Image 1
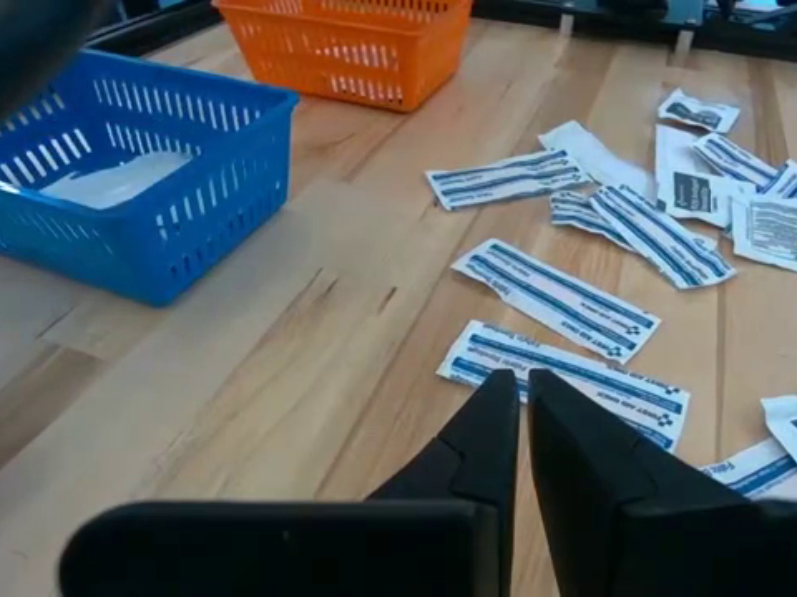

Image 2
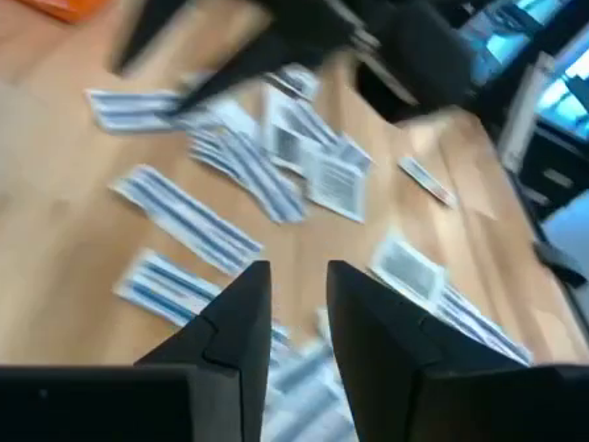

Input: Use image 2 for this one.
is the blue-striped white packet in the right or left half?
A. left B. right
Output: A. left
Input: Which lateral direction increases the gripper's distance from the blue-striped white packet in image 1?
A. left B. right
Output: A. left
